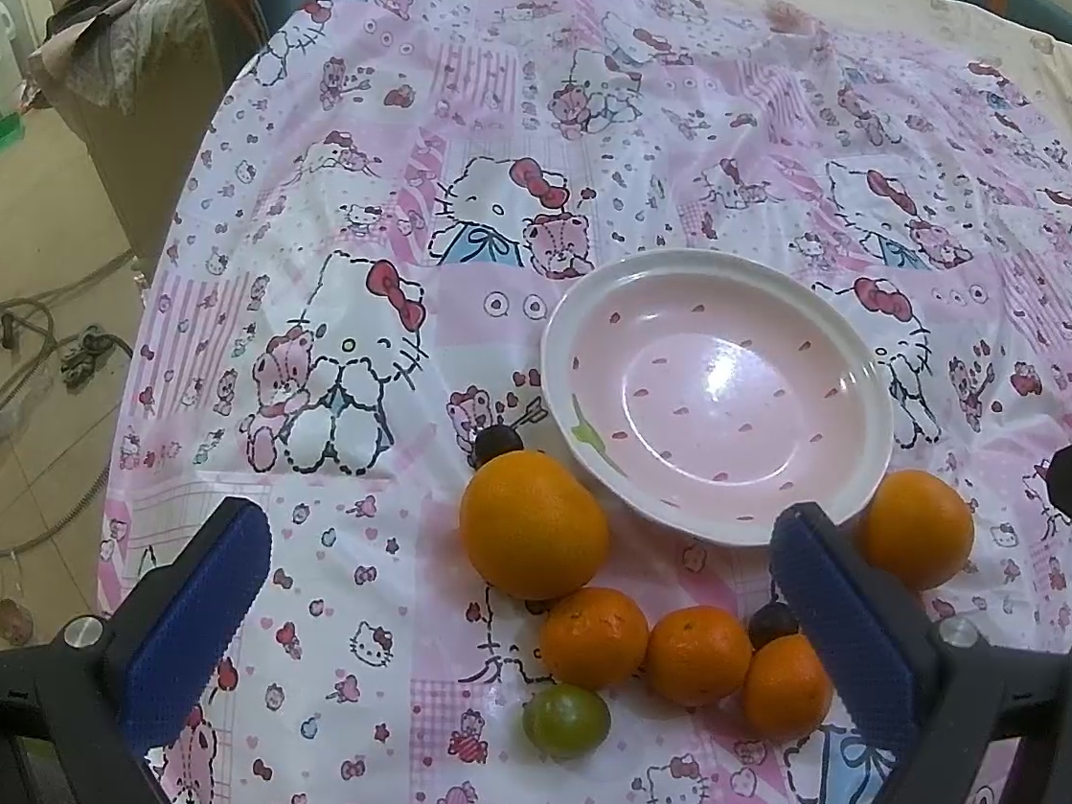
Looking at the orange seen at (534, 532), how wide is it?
Looks like 6.2 cm.
